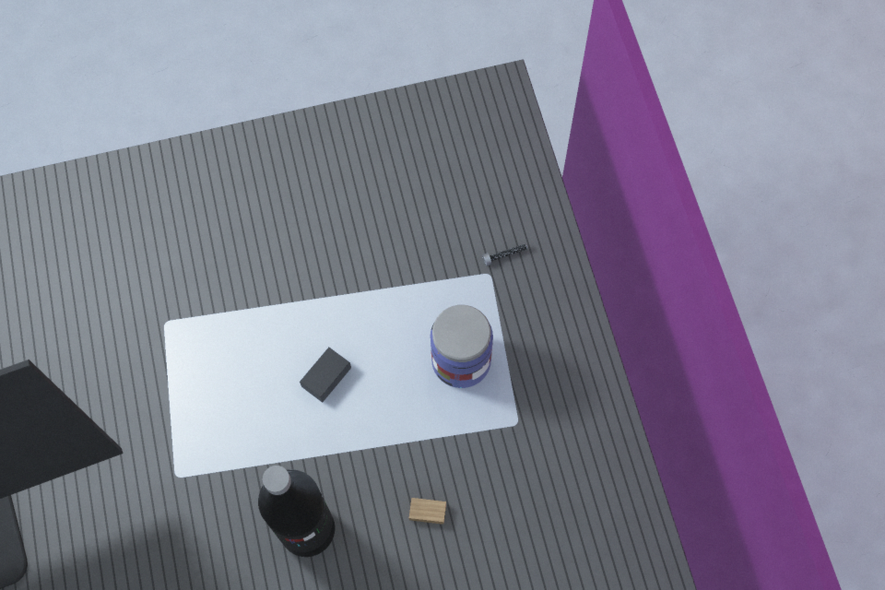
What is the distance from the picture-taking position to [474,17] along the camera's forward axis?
300.1cm

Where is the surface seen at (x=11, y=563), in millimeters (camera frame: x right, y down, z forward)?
(-579, 361, 1582)

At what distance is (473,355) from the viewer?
1.565 metres

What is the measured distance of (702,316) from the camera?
5.350ft

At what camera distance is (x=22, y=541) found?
1600 millimetres

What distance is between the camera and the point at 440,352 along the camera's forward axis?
62.09 inches

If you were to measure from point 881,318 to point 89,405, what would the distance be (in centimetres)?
181.2

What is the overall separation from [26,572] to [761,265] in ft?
5.882

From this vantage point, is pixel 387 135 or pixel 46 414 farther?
pixel 387 135

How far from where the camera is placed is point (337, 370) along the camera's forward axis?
5.450 feet

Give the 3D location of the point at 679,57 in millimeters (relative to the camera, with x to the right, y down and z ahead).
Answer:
(594, -594, 2949)

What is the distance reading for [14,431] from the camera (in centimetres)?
133.2

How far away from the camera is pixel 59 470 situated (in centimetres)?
149.7

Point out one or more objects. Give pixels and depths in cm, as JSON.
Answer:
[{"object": "block", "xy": [427, 511], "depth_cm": 159.6}, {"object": "jar", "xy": [461, 346], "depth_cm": 156.9}]

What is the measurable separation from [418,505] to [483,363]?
21.2cm

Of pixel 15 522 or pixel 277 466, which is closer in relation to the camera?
pixel 277 466

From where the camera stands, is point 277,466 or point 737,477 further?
point 737,477

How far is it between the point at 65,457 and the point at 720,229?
1759 mm
